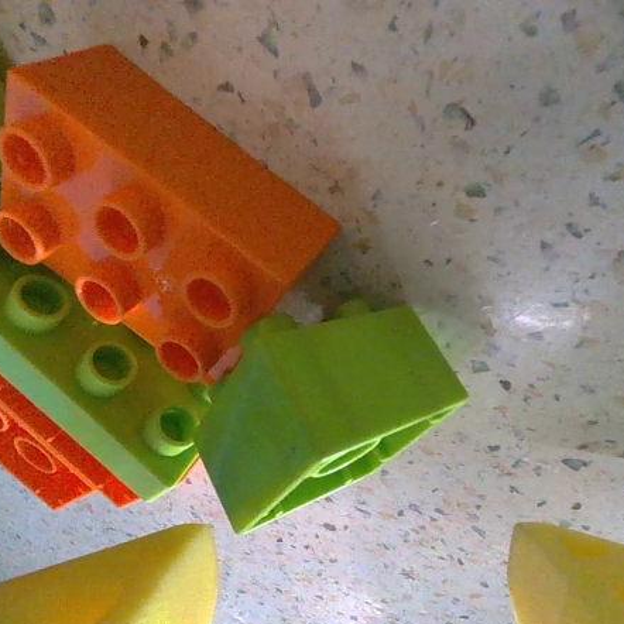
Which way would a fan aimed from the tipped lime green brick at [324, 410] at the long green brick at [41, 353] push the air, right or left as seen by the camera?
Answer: left
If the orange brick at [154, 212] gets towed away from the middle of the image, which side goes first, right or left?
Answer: left
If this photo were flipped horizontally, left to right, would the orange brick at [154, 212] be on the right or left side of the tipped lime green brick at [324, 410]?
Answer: right
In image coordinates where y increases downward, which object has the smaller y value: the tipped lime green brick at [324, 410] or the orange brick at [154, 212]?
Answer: the orange brick
